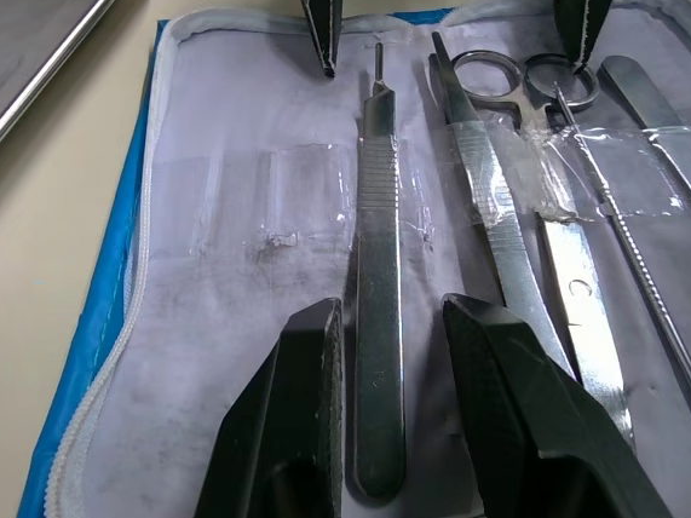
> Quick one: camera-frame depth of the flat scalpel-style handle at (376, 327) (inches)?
3.9 inches.
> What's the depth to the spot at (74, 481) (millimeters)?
87 millimeters.
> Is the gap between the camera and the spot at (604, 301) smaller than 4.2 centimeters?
No.
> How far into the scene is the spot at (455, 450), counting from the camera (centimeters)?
8.5 centimeters.
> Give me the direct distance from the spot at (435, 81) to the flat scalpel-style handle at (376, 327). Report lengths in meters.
0.081 meters.
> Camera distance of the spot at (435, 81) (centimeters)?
14.0 centimeters.
